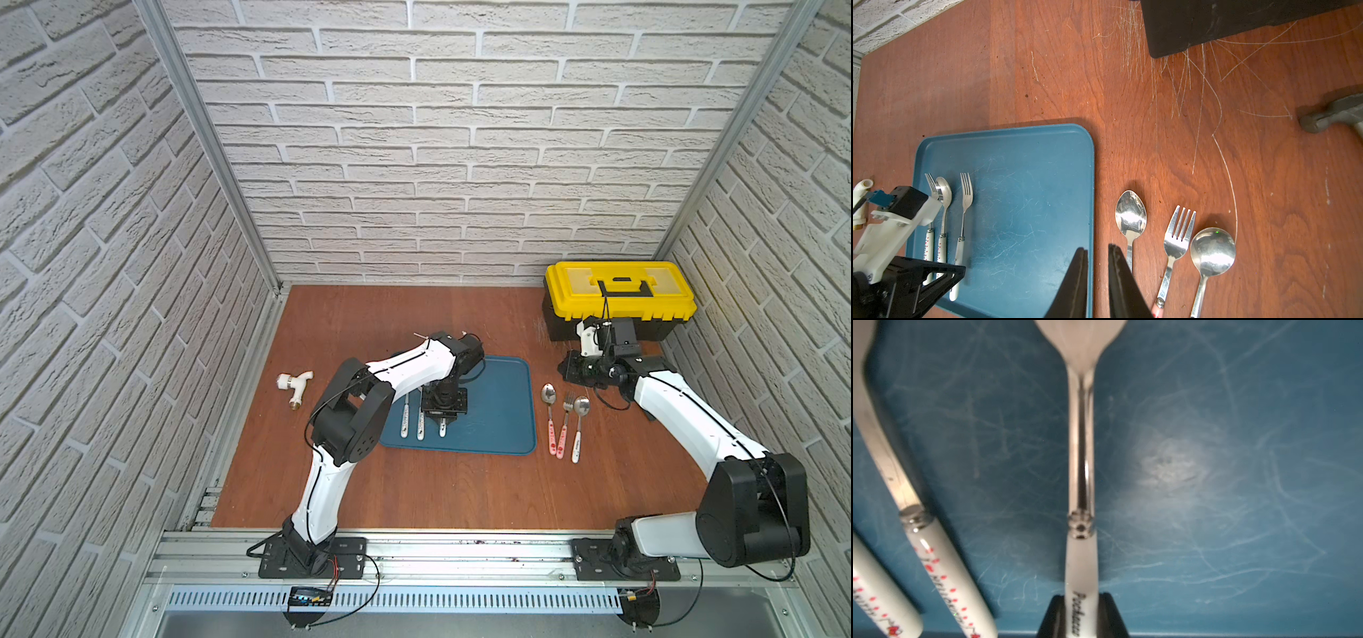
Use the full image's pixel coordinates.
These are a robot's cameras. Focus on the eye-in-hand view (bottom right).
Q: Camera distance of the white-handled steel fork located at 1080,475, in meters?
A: Roughly 0.069 meters from the viewpoint.
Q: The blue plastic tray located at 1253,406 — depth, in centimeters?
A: Approximately 6.6 centimeters.
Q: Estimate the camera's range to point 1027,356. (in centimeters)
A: Its depth is about 5.4 centimeters.
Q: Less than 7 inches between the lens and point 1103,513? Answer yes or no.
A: Yes
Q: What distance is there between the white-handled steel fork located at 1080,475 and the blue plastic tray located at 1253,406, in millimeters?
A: About 52 millimeters apart.
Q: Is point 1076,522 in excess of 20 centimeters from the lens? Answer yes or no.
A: No
